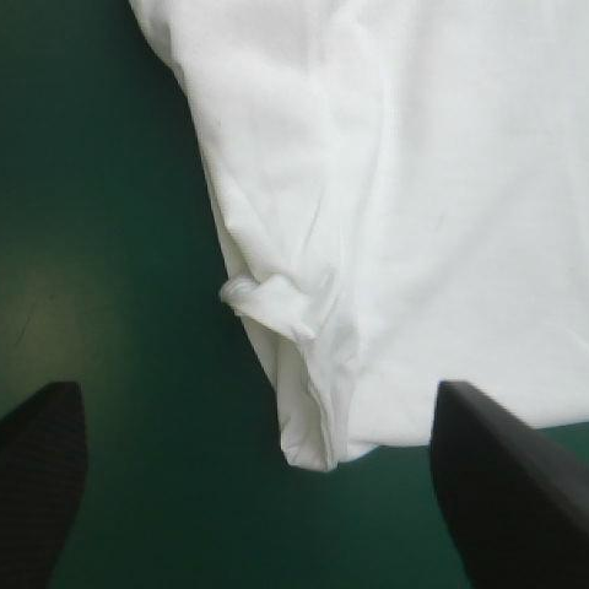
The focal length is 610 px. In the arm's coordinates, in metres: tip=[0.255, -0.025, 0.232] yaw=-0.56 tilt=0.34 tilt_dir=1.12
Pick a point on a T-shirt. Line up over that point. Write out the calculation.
T-shirt: pixel (421, 209)
Spot straight below the gripper: (272, 327)
Error right in the picture: about 0.066 m
Error up in the picture: about 0.051 m
Picture right, in the arm's axes = (cos(yaw), sin(yaw)) = (cos(-0.56), sin(-0.56)) = (0.847, -0.531)
Picture up, in the arm's axes = (-sin(yaw), cos(yaw)) = (0.531, 0.847)
Move = error right * picture right + error up * picture up = 0.066 * (0.847, -0.531) + 0.051 * (0.531, 0.847) = (0.083, 0.008) m
Goal = tip + move = (0.255, -0.025) + (0.083, 0.008) = (0.338, -0.017) m
Length of the move = sqrt(0.083^2 + 0.008^2) = 0.083 m
Lined up already (within 0.02 m)? 0.083 >= 0.02, so no
